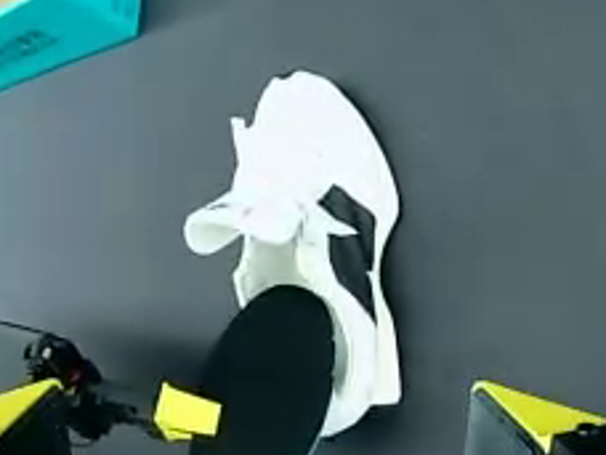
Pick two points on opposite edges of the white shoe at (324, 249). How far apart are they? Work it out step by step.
Real size: about 22.3 cm
Endpoints: (231, 120), (397, 351)
Size in the image = sqrt((397 - 231)^2 + (351 - 120)^2) = 284 px
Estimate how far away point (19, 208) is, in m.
0.675
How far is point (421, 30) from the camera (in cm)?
46.5
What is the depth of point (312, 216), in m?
0.391
